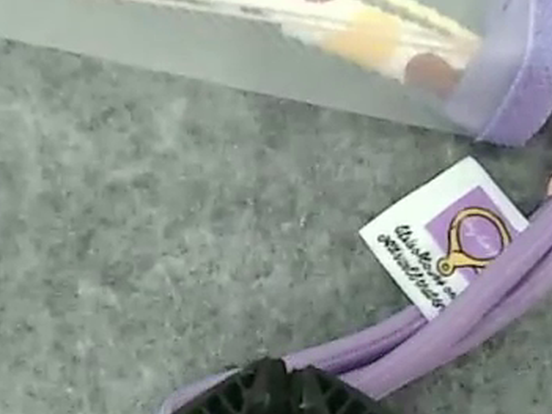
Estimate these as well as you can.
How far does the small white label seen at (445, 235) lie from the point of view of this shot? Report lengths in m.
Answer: Depth: 0.144 meters.
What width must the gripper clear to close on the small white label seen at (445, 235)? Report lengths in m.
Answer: Probably around 0.029 meters.
